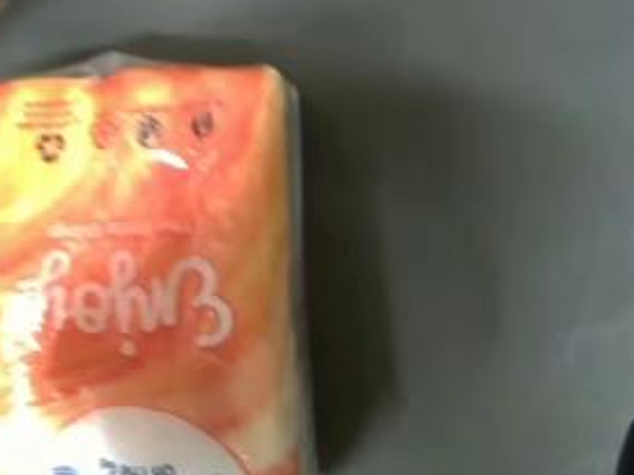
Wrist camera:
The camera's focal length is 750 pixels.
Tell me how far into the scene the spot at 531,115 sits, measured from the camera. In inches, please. 5 in
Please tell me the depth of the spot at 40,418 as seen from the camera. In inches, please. 4 in
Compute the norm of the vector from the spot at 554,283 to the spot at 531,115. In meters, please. 0.03 m
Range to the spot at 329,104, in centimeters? 13 cm
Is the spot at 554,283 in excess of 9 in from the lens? no
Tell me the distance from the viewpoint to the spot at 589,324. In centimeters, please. 13 cm
